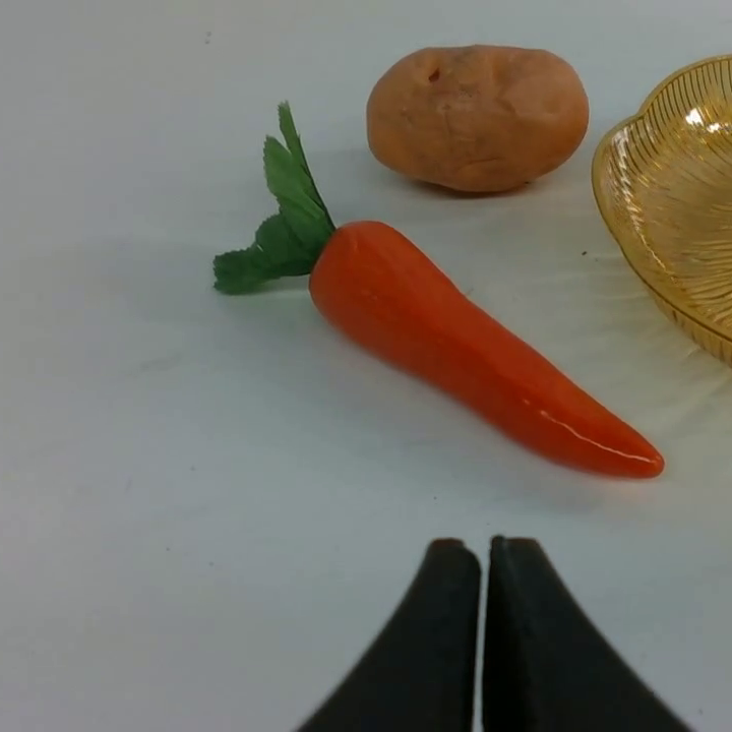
distance from the carrot at (388, 298) to the potato at (479, 108) is roughly 10.7 cm
Of the two, the carrot at (388, 298) and the potato at (479, 108), the one nearest the camera is the carrot.
A grasp on the potato at (479, 108) requires a jaw opening of about 5.9 cm.
The true length of the potato at (479, 108), not its pixel size, is 9.2 cm.
